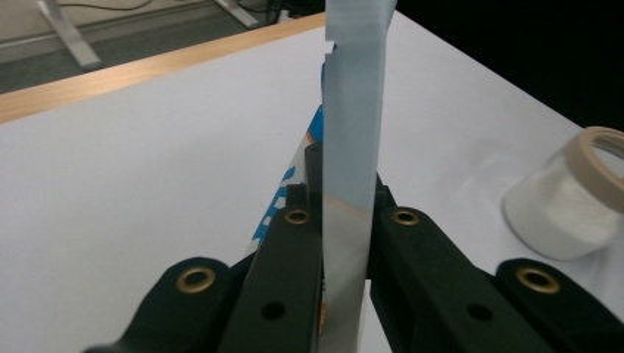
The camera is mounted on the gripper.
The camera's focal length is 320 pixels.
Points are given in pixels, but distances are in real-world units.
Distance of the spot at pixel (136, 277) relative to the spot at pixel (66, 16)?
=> The distance of the spot at pixel (66, 16) from the spot at pixel (136, 277) is about 68.5 inches.
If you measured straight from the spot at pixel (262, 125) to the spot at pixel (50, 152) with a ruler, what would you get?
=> The distance of the spot at pixel (262, 125) from the spot at pixel (50, 152) is about 6.8 inches.
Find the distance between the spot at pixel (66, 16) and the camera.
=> The spot at pixel (66, 16) sits 55.7 inches from the camera.
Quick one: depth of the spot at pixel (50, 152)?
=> The distance between the lens and the spot at pixel (50, 152) is 9.8 inches.
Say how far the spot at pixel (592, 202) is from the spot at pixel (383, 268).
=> As the crow flies, the spot at pixel (592, 202) to the spot at pixel (383, 268) is 9.6 inches.
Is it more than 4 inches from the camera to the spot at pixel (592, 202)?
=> Yes.
